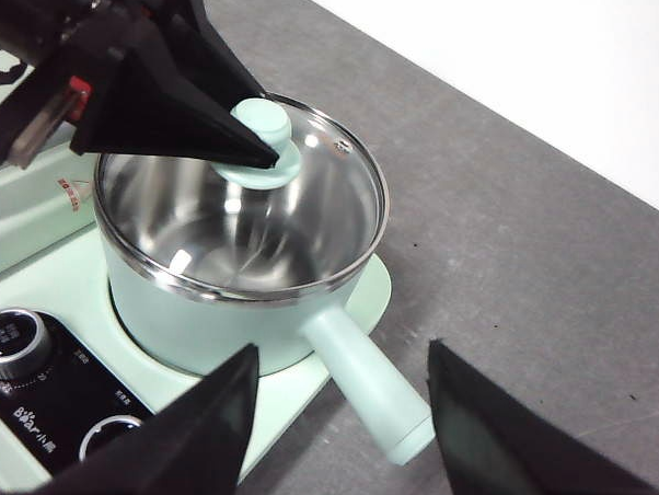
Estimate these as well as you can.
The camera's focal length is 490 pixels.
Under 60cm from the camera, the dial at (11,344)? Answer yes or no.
Yes.
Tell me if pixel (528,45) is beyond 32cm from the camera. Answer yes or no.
Yes.
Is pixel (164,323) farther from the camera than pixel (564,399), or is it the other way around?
Pixel (564,399).
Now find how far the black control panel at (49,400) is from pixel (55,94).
16.7cm.
